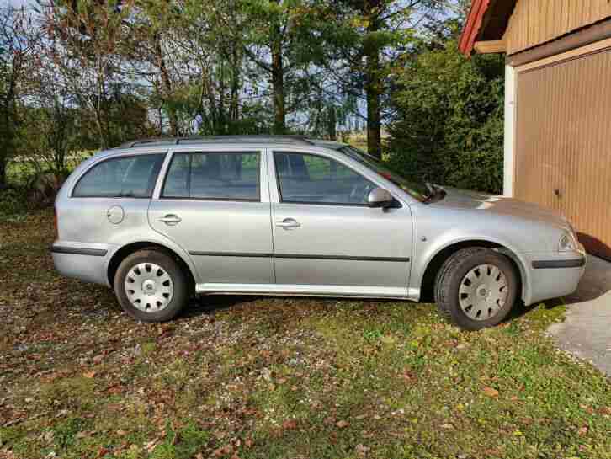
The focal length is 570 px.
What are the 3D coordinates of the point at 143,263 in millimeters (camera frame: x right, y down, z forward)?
(-1498, 311, 5277)

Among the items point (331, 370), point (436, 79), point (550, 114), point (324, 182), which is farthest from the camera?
point (436, 79)

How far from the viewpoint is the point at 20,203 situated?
12.7 m

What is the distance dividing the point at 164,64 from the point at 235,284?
8.89m

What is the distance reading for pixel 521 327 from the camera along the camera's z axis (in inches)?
193

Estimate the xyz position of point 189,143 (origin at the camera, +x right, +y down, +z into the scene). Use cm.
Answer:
(-110, -81, 541)

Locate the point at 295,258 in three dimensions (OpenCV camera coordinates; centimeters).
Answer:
(-9, 25, 505)

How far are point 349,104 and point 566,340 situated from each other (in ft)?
43.8

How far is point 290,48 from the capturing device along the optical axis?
15375 millimetres

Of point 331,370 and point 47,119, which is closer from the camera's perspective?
point 331,370

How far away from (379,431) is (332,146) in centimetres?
271

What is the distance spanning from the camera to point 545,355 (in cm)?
431

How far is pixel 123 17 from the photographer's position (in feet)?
40.3

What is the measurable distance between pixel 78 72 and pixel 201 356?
33.0 ft

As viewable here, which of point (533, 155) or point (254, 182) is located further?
point (533, 155)

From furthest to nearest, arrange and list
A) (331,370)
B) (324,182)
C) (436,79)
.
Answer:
(436,79) → (324,182) → (331,370)

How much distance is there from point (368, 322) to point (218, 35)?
31.6ft

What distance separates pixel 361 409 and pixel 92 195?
3.31 metres

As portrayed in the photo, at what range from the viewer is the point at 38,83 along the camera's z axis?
1250cm

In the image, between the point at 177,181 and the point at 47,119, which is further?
the point at 47,119

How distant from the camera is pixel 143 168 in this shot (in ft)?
17.6

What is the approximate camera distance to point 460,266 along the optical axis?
4777 millimetres

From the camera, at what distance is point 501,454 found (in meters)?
3.13
